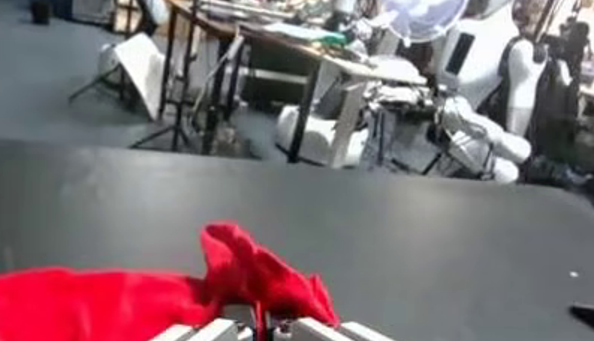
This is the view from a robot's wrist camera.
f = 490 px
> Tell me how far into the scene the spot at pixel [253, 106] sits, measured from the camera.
It's roughly 4026 mm from the lens.
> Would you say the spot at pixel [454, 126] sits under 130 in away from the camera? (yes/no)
yes
